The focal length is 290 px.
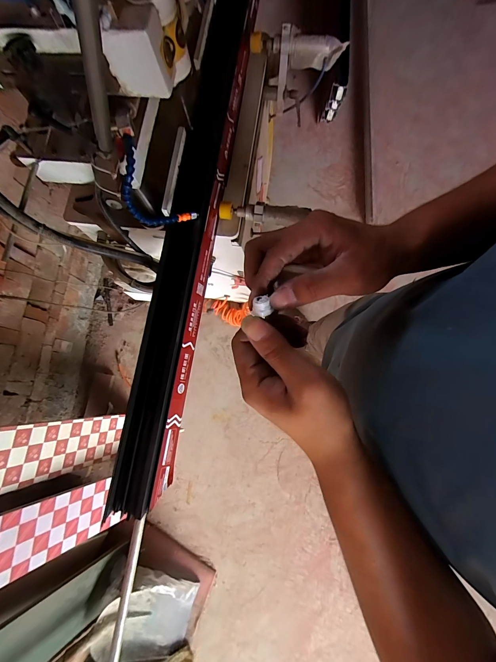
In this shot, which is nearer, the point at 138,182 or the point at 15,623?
the point at 138,182

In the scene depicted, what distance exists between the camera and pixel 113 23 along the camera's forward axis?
440 millimetres

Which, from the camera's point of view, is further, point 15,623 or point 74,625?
point 74,625

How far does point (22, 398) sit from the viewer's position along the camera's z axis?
3.847ft

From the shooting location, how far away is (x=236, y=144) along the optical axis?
77.8 cm

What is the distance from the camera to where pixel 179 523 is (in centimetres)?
134.0

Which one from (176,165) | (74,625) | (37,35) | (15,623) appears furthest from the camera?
(74,625)

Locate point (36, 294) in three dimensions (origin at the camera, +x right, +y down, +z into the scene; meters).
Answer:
(-0.912, -0.156, 1.235)

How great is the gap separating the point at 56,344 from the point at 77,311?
0.210 metres

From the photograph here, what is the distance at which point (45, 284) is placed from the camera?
1260 mm

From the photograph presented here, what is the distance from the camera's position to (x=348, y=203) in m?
1.658

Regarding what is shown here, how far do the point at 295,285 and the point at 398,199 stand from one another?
5.988 ft

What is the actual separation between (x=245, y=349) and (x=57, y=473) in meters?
1.108

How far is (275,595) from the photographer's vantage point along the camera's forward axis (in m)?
1.253

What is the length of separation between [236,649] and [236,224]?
175.3 centimetres

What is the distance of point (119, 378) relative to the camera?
149.1 centimetres

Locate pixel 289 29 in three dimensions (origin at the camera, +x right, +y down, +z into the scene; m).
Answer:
(0.110, -0.802, 0.765)

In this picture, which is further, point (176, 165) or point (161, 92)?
point (176, 165)

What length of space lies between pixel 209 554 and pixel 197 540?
0.257 ft

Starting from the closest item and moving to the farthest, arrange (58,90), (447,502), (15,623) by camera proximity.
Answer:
(447,502) < (58,90) < (15,623)

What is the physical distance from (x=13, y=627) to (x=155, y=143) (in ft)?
5.053

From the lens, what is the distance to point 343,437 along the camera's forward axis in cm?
21.3

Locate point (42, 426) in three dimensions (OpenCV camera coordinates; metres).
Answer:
(-0.654, 0.304, 0.912)
